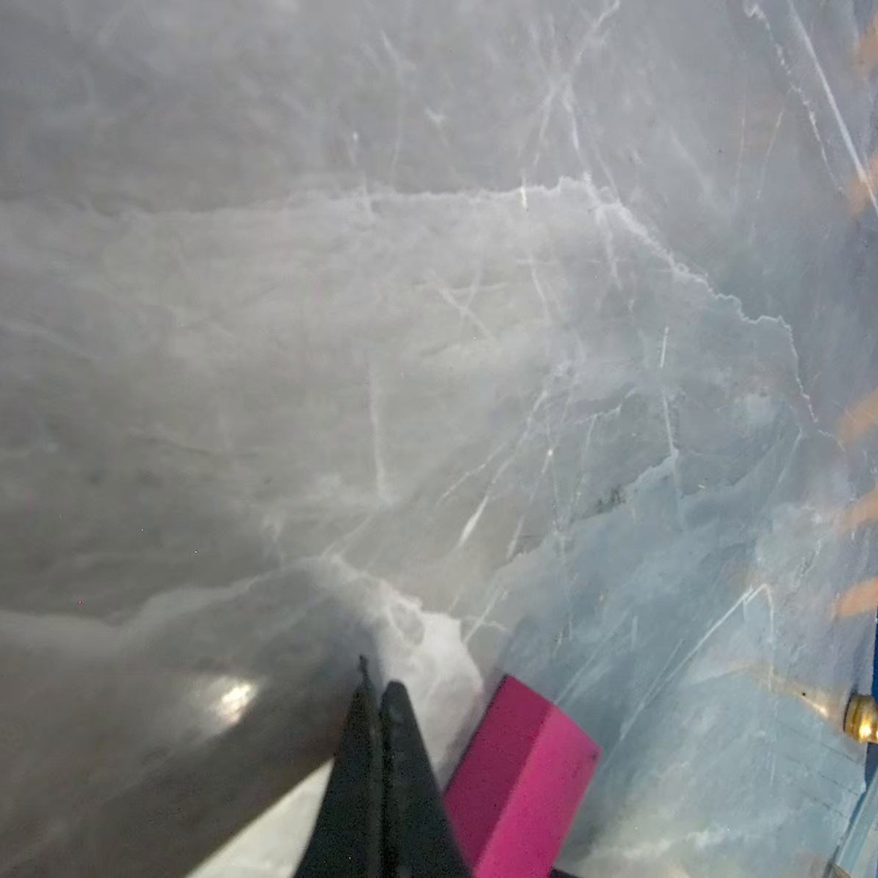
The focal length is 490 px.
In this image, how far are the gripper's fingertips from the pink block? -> ~4.2 centimetres.
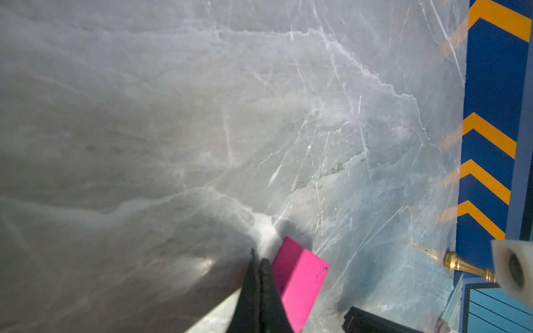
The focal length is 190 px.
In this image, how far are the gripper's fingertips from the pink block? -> ~2.2 centimetres.
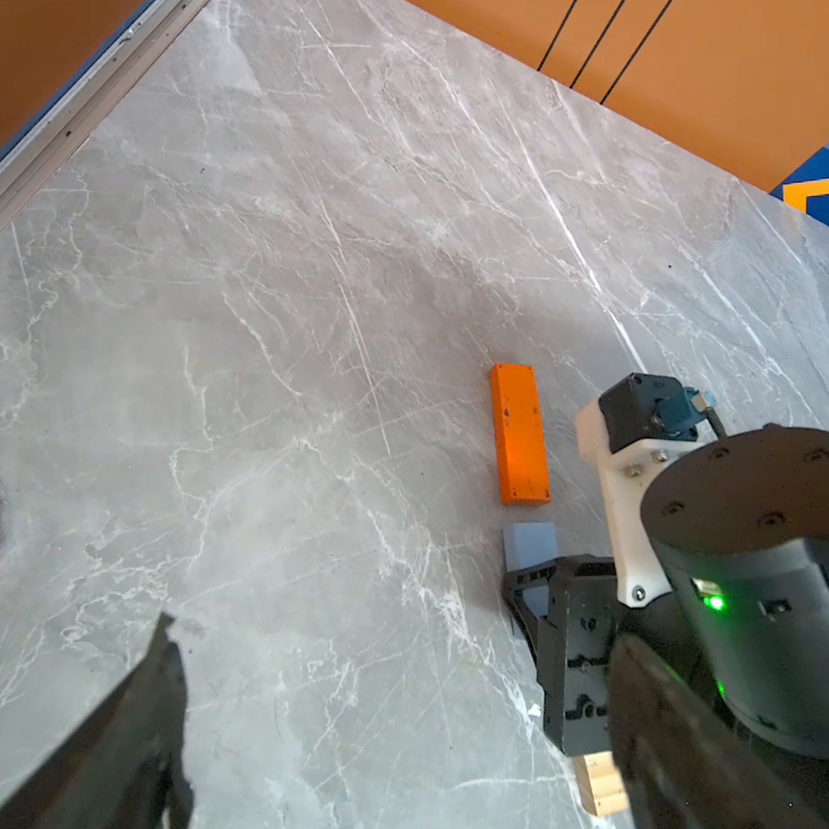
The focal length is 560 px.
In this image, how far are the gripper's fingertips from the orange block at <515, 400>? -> ~28.8 centimetres.
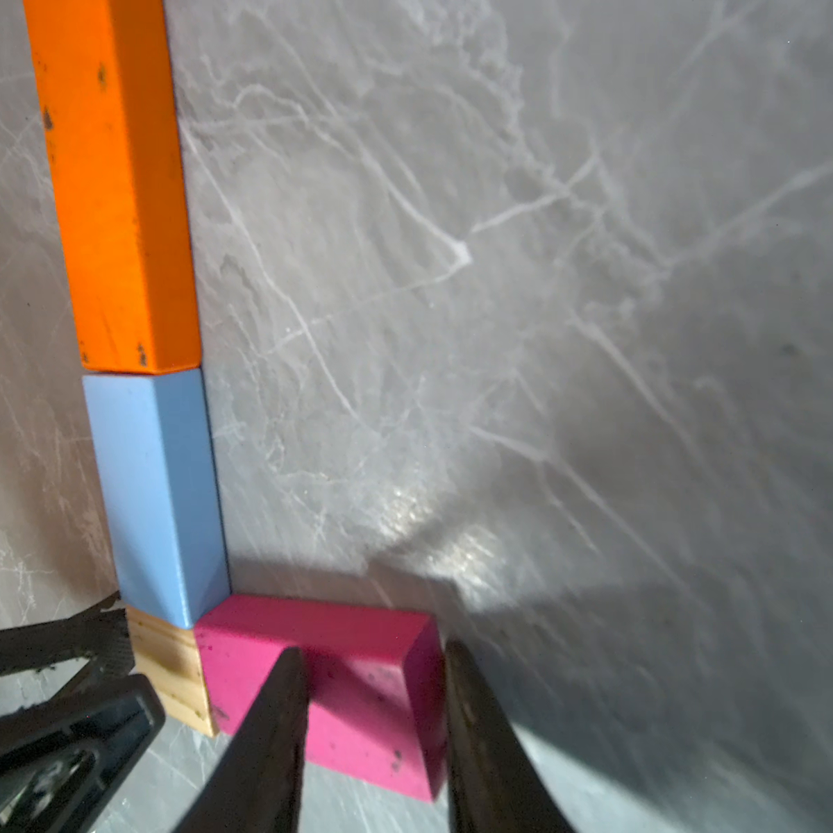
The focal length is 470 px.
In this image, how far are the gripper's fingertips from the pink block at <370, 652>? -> ~0.8 centimetres.
